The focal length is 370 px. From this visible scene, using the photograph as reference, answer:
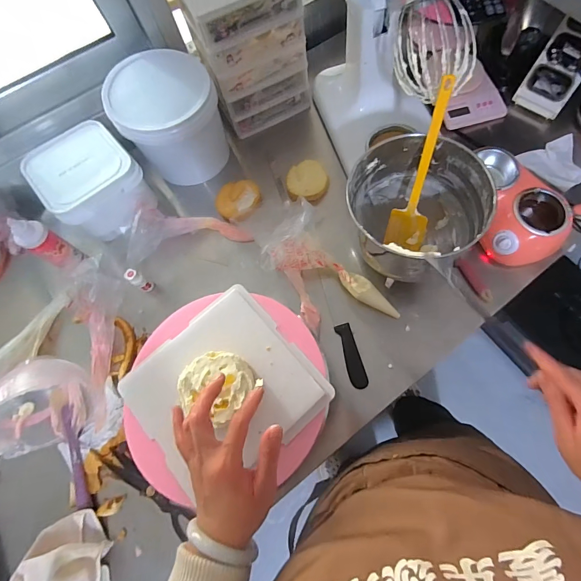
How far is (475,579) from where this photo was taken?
0.861ft

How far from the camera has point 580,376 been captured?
14.43 inches

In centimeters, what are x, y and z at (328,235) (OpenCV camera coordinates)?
(8.6, -12.4, 79.5)

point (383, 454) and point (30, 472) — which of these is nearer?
point (383, 454)

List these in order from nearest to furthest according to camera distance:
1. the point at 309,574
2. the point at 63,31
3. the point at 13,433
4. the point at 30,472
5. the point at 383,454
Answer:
the point at 309,574
the point at 383,454
the point at 13,433
the point at 30,472
the point at 63,31

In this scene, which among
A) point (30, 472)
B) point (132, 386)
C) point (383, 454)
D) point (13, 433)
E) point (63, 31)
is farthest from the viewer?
point (63, 31)

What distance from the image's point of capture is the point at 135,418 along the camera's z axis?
573mm

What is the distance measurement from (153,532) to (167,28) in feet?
2.932

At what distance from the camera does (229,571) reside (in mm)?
396

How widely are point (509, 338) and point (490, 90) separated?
758 millimetres

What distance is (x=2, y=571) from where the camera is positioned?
2.270 feet

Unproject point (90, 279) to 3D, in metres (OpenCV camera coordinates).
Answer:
(-0.339, -0.025, 0.672)

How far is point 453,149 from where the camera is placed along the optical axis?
0.574 meters

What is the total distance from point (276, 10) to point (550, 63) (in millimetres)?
591

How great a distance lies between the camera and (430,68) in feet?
1.689

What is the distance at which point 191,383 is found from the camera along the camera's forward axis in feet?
1.702

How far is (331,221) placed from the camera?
0.795 m

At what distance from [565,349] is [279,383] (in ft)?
3.484

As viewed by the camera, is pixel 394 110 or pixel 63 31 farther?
pixel 63 31

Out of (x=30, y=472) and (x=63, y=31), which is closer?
(x=30, y=472)

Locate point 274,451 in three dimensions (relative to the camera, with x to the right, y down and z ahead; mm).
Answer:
(-13, 163, 402)

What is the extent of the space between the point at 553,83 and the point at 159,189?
91.4cm

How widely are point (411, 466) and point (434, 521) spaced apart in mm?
145
